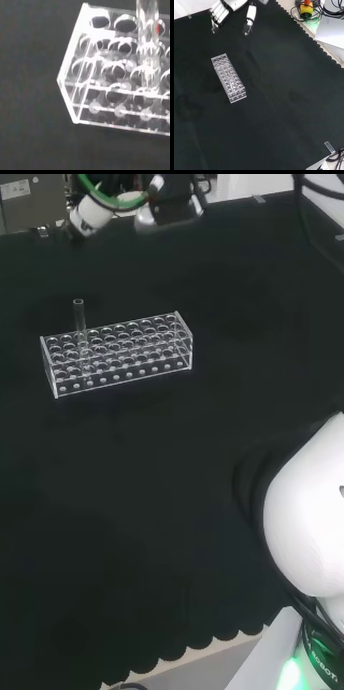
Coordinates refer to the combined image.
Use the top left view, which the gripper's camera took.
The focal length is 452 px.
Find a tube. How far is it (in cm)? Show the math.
Position in the image: (148, 26)
Edges: (138, 29), (158, 29)
Size in the image = 158 − 138 = 20 px
True size ≈ 1.5 cm
Depth = focal length × true size ÷ size in the image = 452 × 1.5 ÷ 20 = 33.9 cm
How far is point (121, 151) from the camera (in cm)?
39.3
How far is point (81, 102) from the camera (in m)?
0.385
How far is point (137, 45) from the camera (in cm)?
39.2
